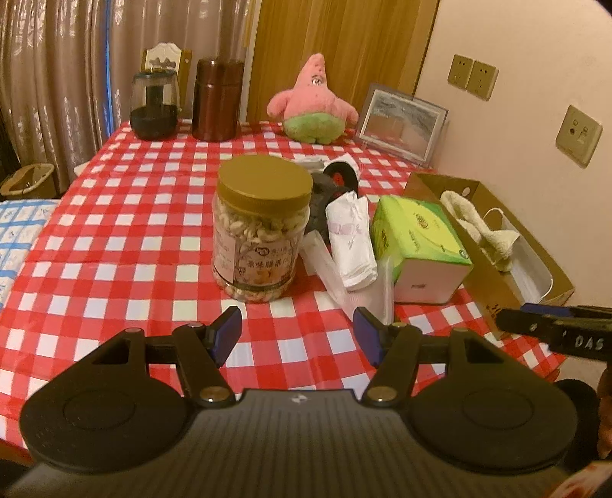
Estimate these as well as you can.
**what's the real distance the point at <191, 392> to the point at <108, 142>
Answer in centimetres.**
70.1 centimeters

**What is the distance between the camera and the point at <263, 335>? Answer in centimetres.**
28.3 centimeters

**What is the depth value of the point at <347, 312>? Answer in centimetres.**
30.8 centimeters

**What's the depth to the point at <484, 120>? Answer in centimetres.**
51.6 centimeters

**Report the depth value at the point at <191, 392>. Answer in centimetres.**
6.0 centimeters

**Along the viewing direction, how far away is the point at <240, 361>? Answer in centimetres.**
25.5 centimeters

